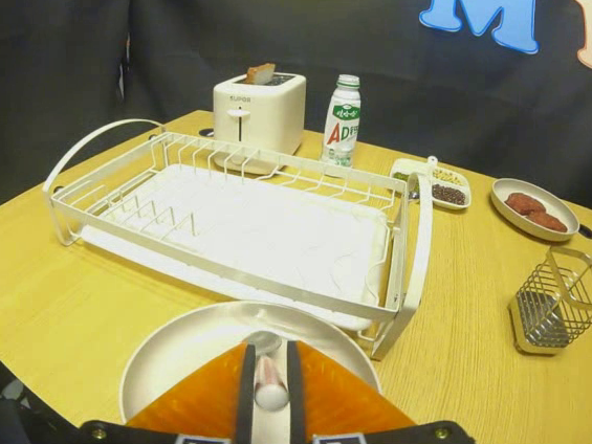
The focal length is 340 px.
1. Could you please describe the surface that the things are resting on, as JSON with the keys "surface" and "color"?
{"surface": "table", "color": "light yellowish wood"}
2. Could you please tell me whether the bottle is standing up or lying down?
Standing upright
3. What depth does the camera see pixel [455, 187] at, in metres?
approx. 0.592 metres
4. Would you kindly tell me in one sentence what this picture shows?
A gripper reaches over a pale round dish on a table, with a white dish rack, a toaster, a bottle, a divided dish of small foods, a pan holding reddish-brown patties and a wire basket nearby.
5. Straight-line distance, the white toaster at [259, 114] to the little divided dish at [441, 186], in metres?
approx. 0.357 metres
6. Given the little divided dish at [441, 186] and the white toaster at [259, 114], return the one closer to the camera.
the white toaster
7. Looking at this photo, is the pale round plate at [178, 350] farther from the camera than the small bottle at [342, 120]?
nope
